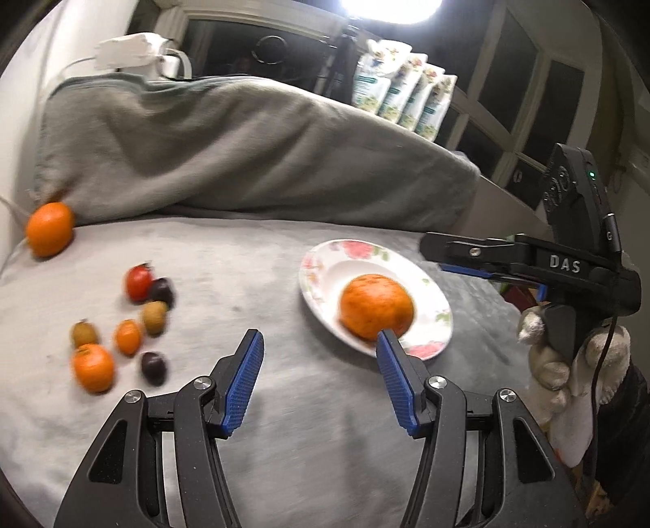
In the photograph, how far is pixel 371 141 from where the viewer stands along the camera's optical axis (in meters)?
0.35

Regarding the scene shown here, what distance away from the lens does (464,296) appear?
362 mm

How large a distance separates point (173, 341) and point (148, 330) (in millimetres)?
23

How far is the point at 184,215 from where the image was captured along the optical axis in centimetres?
31.7

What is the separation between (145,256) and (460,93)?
5.393 ft

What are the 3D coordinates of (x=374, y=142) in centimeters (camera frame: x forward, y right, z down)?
(34.9, 8.5, -20.0)

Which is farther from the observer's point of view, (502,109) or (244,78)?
(502,109)

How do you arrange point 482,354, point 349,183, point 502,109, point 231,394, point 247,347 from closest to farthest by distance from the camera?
point 231,394
point 247,347
point 482,354
point 349,183
point 502,109

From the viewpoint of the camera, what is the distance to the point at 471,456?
15.1cm

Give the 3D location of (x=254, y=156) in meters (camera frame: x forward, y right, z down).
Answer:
(0.293, -0.085, -0.148)

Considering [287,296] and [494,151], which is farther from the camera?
[494,151]

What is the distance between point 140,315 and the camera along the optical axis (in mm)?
165

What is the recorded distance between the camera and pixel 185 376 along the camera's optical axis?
156 millimetres

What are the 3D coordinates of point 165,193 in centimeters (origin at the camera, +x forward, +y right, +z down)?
(26.8, -20.1, -9.8)

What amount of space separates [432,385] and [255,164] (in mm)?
318

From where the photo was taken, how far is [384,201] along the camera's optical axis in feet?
1.44

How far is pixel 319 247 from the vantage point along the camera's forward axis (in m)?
0.29

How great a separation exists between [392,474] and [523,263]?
0.548 feet

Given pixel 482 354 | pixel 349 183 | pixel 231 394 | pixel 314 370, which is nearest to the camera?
pixel 231 394

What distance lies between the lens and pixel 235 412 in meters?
0.07

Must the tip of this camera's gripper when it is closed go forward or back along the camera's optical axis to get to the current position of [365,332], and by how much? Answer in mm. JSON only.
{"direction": "forward", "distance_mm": 73}

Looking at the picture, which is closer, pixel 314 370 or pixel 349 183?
pixel 314 370

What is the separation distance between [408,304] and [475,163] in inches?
70.83

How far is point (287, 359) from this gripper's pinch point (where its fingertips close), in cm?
8.4

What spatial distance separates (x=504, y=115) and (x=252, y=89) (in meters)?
1.96

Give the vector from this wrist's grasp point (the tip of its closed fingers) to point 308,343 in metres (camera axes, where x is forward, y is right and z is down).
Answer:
(0.088, -0.010, 0.032)

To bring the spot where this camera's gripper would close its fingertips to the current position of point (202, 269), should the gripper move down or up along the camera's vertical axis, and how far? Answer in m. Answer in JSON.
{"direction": "up", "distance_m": 0.035}
